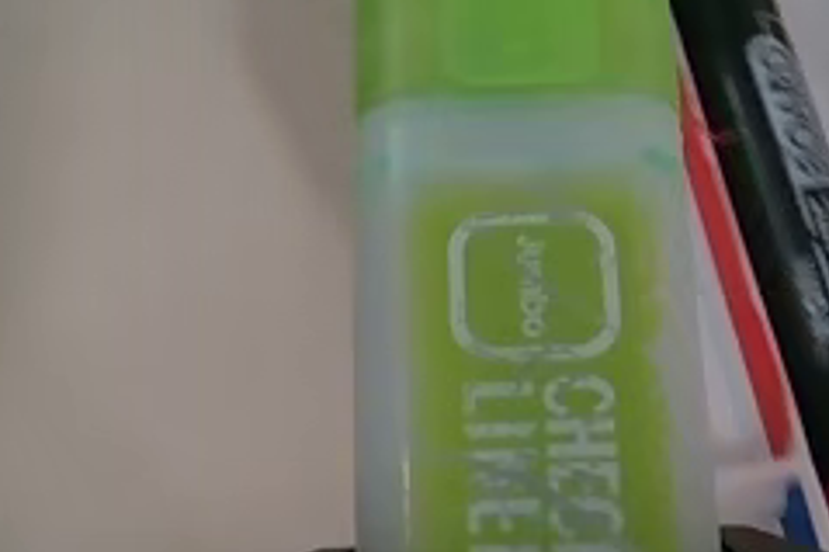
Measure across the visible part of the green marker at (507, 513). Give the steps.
True size: about 2.2 cm
Opposite edges: (363, 515), (713, 512)
Size in pixels = sqrt((713 - 363)^2 + (515 - 512)^2) = 350 px
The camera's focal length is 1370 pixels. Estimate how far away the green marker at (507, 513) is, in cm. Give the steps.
Depth = focal length * true size / size in pixels = 1370 * 2.2 / 350 = 8.6 cm
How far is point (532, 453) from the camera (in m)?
0.086
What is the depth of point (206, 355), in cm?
20.4
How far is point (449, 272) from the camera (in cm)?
9.1
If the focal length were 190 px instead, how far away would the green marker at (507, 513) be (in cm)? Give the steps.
Depth = focal length * true size / size in pixels = 190 * 2.2 / 350 = 1.2 cm
